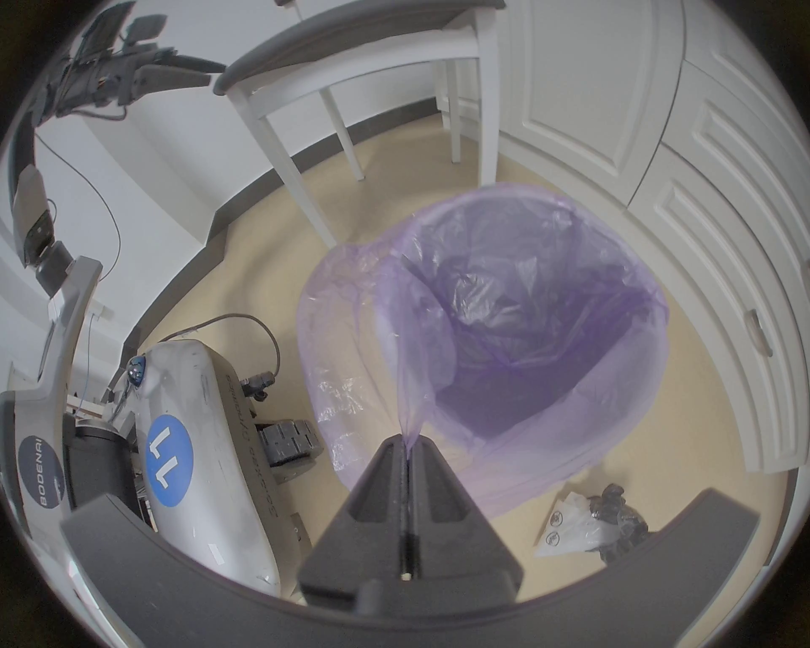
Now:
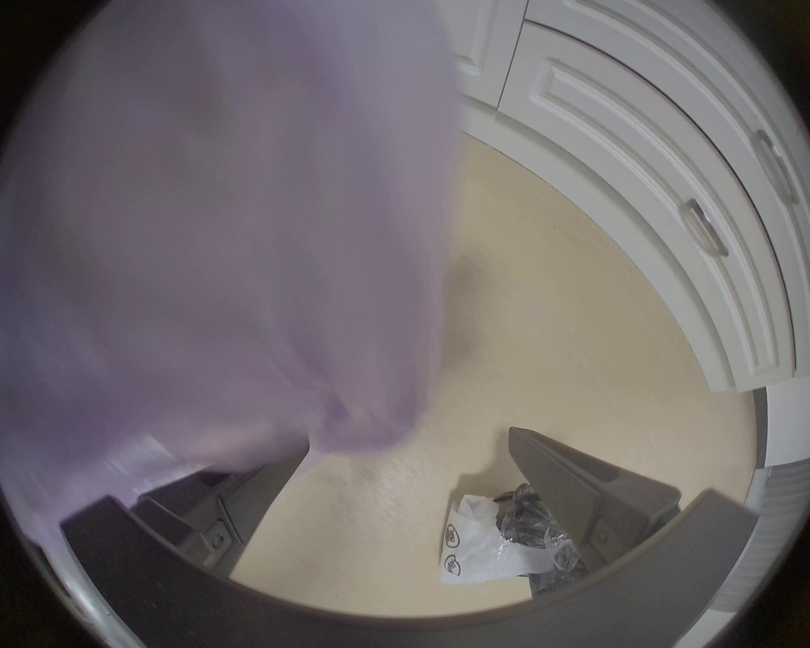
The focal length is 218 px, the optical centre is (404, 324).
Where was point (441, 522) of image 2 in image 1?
[550, 509]
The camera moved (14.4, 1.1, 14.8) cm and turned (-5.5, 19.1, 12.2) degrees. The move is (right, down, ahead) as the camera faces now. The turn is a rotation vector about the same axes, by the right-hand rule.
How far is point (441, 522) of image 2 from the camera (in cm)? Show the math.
In image 1: (550, 509)
Lens distortion: too large to triangulate
Depth by eye ~ 17.2 cm
